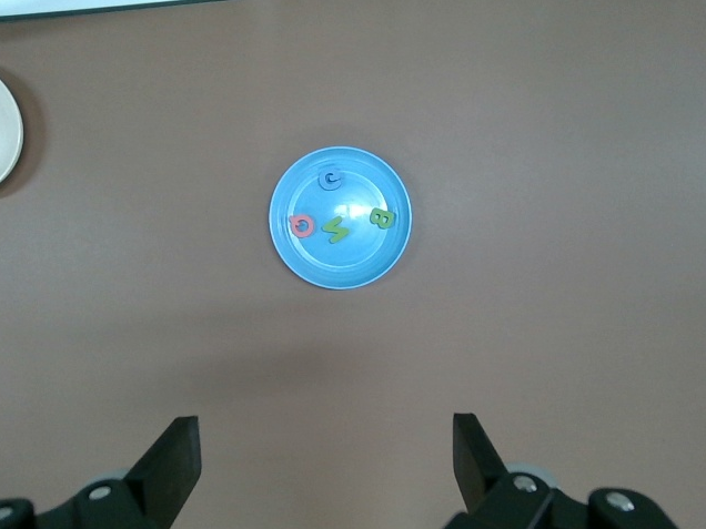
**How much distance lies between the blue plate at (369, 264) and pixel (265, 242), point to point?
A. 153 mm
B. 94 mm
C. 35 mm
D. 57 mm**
A

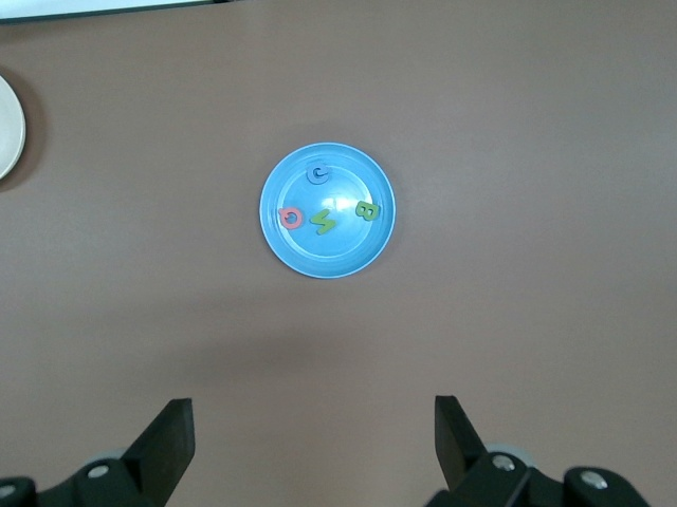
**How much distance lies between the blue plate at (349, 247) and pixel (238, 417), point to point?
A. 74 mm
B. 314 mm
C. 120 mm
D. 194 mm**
B

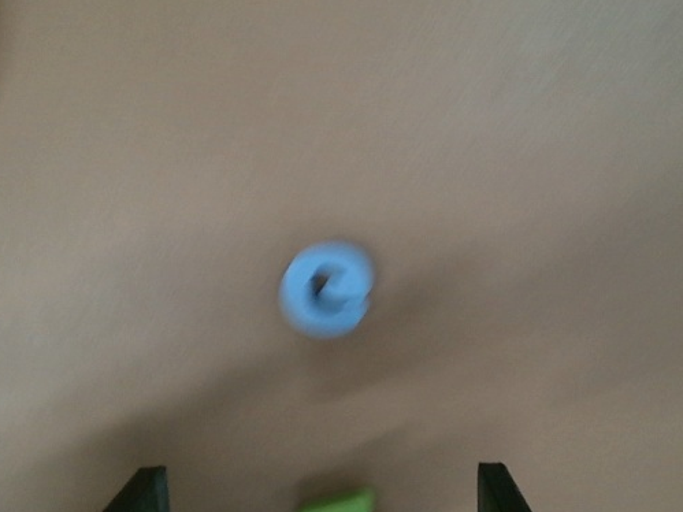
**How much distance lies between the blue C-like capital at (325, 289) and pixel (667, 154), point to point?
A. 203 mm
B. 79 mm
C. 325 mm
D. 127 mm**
D

